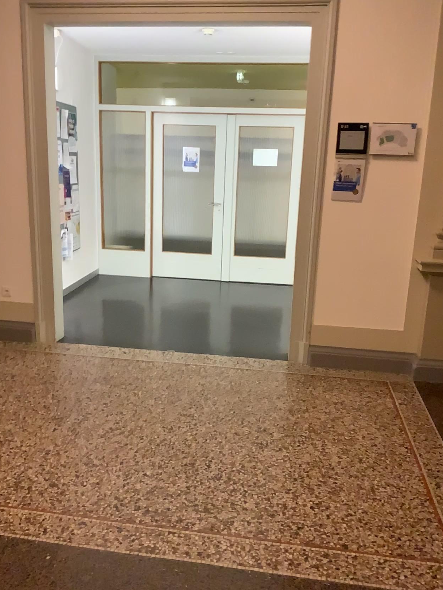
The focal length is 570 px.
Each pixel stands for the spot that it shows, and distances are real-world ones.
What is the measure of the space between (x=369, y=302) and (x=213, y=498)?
2.19 m

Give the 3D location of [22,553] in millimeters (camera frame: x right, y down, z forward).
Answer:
(-771, 1003, 2178)

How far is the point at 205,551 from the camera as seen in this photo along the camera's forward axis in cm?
223

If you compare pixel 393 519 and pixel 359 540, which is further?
pixel 393 519

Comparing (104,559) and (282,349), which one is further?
(282,349)

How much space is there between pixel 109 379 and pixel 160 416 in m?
0.69

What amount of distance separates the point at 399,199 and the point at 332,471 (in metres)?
2.10

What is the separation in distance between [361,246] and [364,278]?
0.24 m

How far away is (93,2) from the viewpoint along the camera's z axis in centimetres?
401

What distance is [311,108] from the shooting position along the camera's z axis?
3.97 m

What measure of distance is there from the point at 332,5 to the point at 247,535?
336 cm

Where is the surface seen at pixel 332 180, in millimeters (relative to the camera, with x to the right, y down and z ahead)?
(799, -824, 4068)

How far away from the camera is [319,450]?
10.0 ft

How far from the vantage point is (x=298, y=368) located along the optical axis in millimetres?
4277

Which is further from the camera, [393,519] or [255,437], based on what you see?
[255,437]

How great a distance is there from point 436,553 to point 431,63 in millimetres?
3080

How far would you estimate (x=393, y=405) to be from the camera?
3.65m

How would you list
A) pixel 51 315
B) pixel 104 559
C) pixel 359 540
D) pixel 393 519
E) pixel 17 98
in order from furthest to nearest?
pixel 51 315 > pixel 17 98 > pixel 393 519 > pixel 359 540 > pixel 104 559

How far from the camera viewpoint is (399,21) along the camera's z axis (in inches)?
149

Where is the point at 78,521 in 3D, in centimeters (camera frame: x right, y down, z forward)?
(-61, 96, 238)

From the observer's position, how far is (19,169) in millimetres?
4365

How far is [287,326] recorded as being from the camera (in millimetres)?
4550

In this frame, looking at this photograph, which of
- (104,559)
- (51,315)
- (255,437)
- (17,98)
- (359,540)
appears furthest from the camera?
(51,315)
